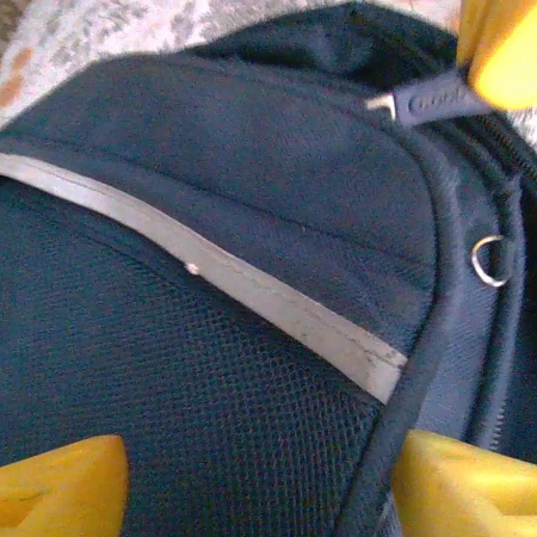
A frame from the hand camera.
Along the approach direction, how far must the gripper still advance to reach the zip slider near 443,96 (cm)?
Approximately 5.2 cm.
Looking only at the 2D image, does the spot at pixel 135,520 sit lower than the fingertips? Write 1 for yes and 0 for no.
1.
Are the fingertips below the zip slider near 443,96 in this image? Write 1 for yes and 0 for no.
1.
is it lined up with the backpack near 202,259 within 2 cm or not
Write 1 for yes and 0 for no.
0
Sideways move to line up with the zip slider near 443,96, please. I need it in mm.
45 mm right.
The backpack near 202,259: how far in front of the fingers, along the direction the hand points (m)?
0.038 m forward.
